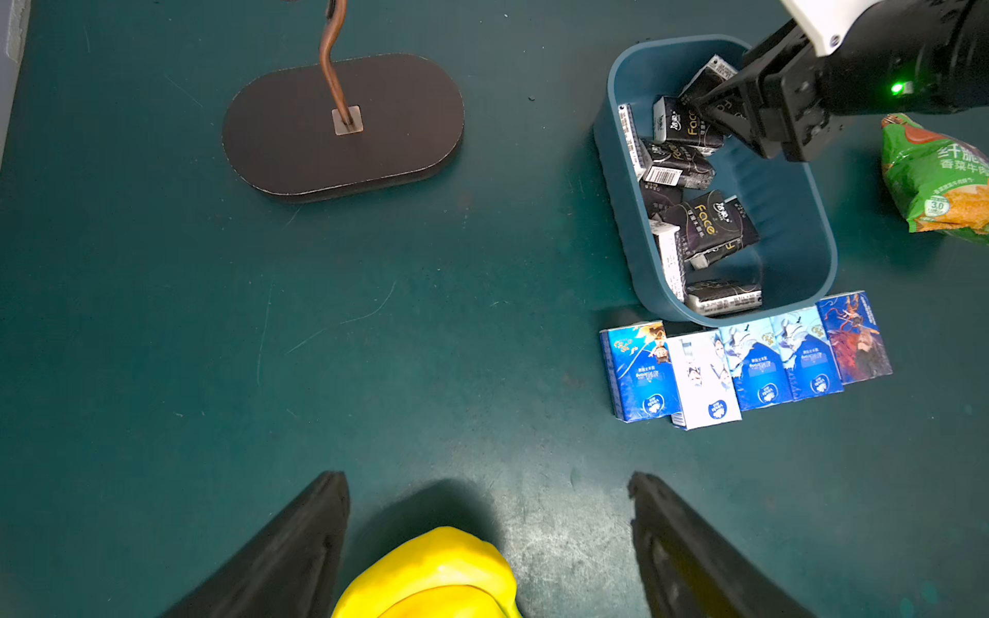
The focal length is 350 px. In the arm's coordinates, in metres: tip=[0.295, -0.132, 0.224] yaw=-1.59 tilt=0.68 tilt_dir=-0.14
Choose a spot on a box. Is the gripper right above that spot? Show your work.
Box: at (633, 346)
Spot straight below the gripper: (466, 414)
Gap right in the picture ≈ 0.142 m
Gap up in the picture ≈ 0.054 m
Picture right, in the arm's axes = (cos(yaw), sin(yaw)) = (cos(-1.59), sin(-1.59)) = (-0.019, -1.000)
Picture up, in the arm's axes = (-sin(yaw), cos(yaw)) = (1.000, -0.019)
Move = gap right * picture right + gap up * picture up = 0.142 * (-0.019, -1.000) + 0.054 * (1.000, -0.019) = (0.051, -0.143) m
Goal = tip + move = (0.295, -0.132) + (0.051, -0.143) = (0.346, -0.275) m
Distance to move = sqrt(0.051^2 + (-0.143)^2) = 0.152 m
Lined up (within 0.02 m)? 0.152 >= 0.02, so no
